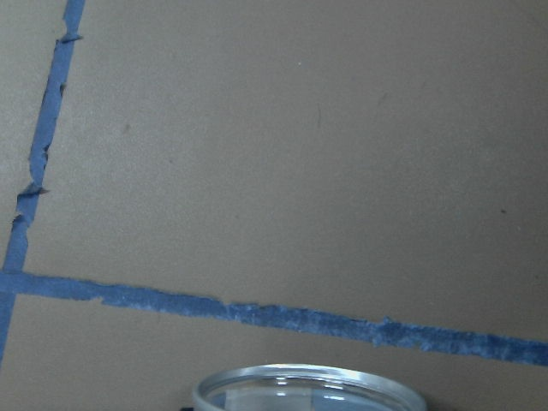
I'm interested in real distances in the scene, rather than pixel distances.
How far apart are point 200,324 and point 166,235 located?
4.3 centimetres

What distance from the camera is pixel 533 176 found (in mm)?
178

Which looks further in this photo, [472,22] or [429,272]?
[472,22]

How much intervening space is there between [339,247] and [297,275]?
22 millimetres

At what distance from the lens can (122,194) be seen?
0.622ft

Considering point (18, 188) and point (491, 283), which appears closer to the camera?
point (491, 283)

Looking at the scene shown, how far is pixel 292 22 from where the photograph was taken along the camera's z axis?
202mm

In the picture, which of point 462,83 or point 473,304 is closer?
point 473,304

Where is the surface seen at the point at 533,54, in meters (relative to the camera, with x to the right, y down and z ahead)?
(0.125, -0.074, 0.190)

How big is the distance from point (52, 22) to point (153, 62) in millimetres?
62

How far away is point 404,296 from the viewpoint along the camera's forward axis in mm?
172

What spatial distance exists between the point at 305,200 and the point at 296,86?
0.057 metres

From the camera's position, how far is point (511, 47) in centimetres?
19.1

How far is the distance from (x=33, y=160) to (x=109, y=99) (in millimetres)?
47

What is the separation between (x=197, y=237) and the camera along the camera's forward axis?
0.183m

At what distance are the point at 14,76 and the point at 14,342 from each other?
0.435 ft

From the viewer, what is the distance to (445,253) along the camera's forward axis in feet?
0.572

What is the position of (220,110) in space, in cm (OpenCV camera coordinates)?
(-2.6, -4.8, 19.5)

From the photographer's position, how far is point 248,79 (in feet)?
0.647

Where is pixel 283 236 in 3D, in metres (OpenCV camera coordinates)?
(0.004, 0.013, 0.180)

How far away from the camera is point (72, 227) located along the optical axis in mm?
188
